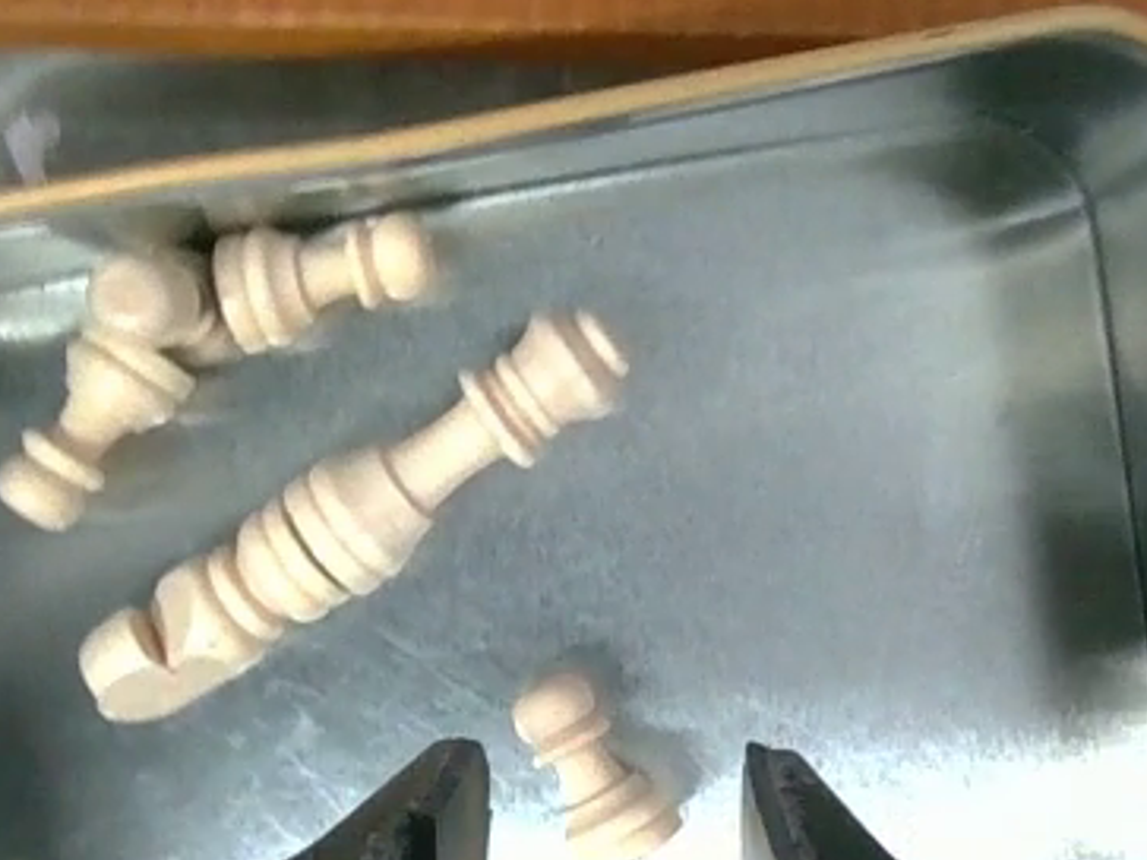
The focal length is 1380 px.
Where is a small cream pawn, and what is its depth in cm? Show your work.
Location: (617, 807)
Opposite edges: (530, 690), (640, 856)
Span in the image = √((640 - 530)² + (856 - 690)²) = 199 px
Actual span ≈ 2.8 cm
Distance = focal length · actual span / span in the image = 1380 · 2.8 / 199 = 19.4 cm
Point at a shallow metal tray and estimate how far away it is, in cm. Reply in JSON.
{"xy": [905, 548], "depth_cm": 20.1}
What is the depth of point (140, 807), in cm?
20.2
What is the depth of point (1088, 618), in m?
0.203
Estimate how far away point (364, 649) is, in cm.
20.0
